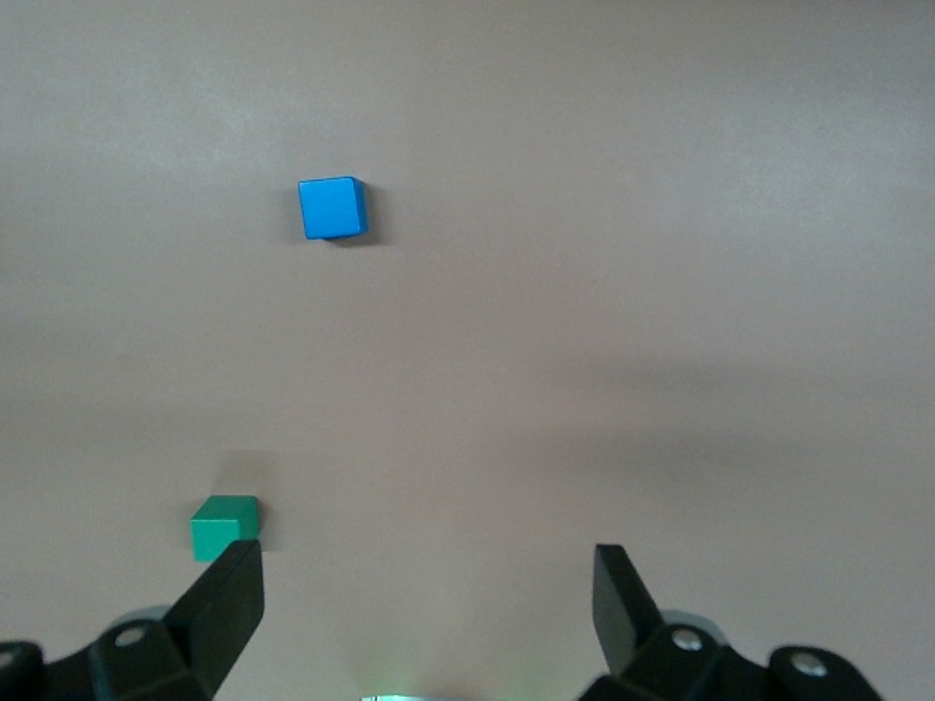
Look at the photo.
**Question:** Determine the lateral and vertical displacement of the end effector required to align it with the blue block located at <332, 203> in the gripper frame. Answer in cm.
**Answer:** The sideways and vertical offset from the gripper's axis to the blue block located at <332, 203> is 10.5 cm left and 14.9 cm up.

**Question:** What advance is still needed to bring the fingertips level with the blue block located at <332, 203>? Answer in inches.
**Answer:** 13.4 in from the fingertips.

